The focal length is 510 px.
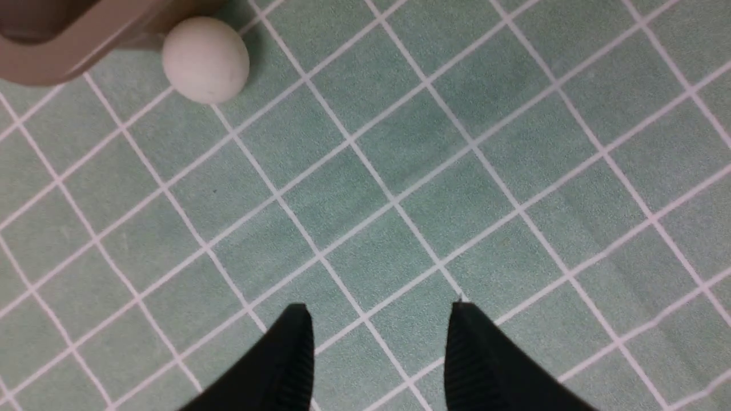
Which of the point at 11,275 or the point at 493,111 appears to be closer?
the point at 493,111

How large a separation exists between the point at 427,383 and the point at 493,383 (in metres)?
0.181

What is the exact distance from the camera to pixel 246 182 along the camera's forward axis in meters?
0.262

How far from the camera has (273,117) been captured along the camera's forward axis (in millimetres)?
258

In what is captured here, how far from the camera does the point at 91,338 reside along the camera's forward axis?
10.94 inches

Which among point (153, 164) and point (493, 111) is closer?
point (493, 111)

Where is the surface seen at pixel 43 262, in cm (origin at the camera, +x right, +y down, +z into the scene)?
(-17.5, 2.7, 28.0)

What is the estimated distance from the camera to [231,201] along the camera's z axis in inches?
10.38

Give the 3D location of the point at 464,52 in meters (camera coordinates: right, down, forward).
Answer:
(0.045, -0.075, 0.244)

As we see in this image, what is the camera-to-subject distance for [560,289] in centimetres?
24.3

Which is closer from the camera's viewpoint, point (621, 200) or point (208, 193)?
point (621, 200)

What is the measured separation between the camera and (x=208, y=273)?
267 mm

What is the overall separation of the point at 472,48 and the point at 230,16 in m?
0.121

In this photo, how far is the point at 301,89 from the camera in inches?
10.07

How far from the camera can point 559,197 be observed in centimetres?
24.1

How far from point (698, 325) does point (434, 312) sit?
0.119m

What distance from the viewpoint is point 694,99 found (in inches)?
9.10

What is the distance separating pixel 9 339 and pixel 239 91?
0.191 meters

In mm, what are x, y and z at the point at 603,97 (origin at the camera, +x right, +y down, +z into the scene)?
(107, -52, 236)

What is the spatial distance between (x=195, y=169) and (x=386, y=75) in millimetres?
108

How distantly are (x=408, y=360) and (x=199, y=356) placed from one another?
0.356 feet
